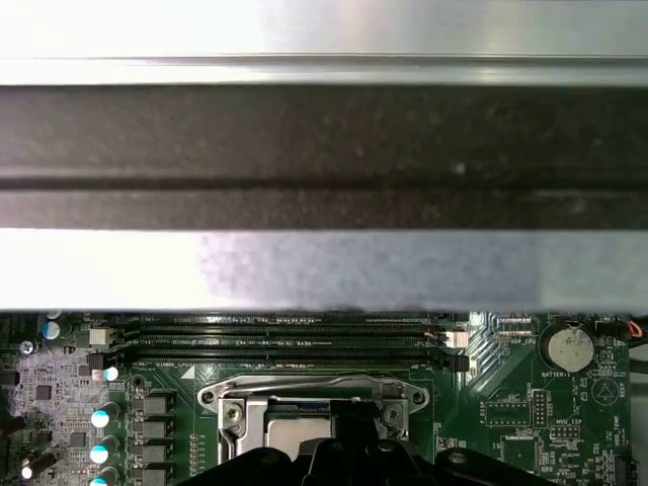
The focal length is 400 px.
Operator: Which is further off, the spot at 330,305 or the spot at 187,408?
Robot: spot at 187,408
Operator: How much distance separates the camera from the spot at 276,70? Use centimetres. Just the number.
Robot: 20.6
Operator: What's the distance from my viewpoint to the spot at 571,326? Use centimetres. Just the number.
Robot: 17.4
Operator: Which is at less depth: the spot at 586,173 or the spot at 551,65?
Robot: spot at 586,173
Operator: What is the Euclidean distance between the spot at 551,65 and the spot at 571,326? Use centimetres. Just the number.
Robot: 13.2
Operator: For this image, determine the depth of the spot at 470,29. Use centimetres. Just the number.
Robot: 20.3
